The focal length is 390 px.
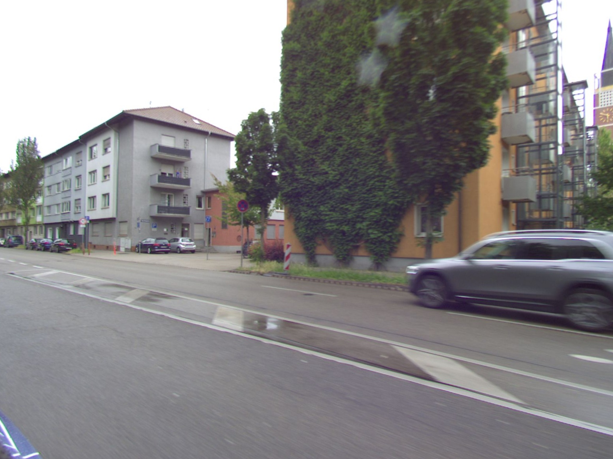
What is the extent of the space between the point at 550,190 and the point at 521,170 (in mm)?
1638

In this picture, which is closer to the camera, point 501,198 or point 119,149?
point 501,198

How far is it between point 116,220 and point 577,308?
139 feet

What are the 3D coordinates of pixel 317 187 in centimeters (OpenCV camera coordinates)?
(55, -205, 1998)

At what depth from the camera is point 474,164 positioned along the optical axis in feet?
40.7

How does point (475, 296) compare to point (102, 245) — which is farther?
point (102, 245)

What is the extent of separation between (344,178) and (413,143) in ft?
25.9

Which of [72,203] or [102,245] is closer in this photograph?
[102,245]

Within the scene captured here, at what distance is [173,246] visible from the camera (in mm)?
37791

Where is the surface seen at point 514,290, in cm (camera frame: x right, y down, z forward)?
(383, 109, 718)

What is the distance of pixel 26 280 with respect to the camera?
14472mm

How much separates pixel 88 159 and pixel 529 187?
155 ft

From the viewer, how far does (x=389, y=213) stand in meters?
17.4

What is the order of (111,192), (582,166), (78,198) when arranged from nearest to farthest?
1. (582,166)
2. (111,192)
3. (78,198)

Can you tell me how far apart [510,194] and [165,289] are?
14955 mm

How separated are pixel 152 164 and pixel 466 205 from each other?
3329cm

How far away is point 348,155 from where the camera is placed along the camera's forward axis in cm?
1884

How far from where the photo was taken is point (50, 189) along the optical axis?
58.7 meters

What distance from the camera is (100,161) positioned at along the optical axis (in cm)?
4364

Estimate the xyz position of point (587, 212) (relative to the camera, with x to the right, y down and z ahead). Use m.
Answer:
(20.24, -1.18, 28.02)

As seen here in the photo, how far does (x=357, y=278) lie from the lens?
1397 cm

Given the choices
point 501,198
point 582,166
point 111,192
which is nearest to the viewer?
point 501,198

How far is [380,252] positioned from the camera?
17.5 m
